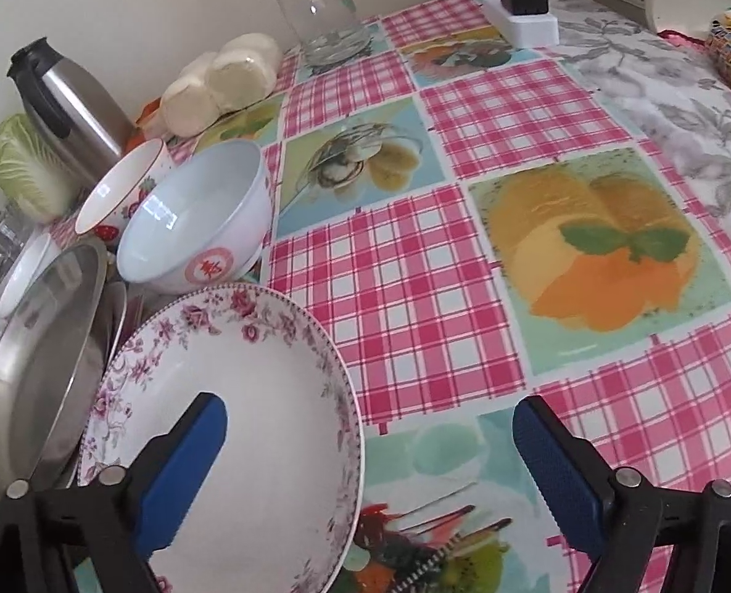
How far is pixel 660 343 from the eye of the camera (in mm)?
123

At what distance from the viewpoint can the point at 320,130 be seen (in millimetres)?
293

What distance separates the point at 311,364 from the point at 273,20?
562mm

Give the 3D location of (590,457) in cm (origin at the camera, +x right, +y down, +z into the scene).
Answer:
(5.2, 3.8, 7.1)

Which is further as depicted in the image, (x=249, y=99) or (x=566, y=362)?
(x=249, y=99)

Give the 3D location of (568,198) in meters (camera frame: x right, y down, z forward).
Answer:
(0.108, -0.051, 0.176)

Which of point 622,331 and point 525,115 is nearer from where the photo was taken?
point 622,331

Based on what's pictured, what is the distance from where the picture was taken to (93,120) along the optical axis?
0.391 metres

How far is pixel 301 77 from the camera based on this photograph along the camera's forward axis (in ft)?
1.274

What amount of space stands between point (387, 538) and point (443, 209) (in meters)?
0.164

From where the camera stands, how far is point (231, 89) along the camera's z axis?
363 millimetres

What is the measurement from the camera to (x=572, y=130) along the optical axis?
200 mm

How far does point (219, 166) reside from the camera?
234 millimetres

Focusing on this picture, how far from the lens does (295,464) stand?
152 mm

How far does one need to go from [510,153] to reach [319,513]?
8.53 inches

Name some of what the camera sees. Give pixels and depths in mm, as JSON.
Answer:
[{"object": "flask", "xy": [70, 108], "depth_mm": 354}]

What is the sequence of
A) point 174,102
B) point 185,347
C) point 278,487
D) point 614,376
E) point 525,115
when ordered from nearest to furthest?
1. point 614,376
2. point 278,487
3. point 185,347
4. point 525,115
5. point 174,102
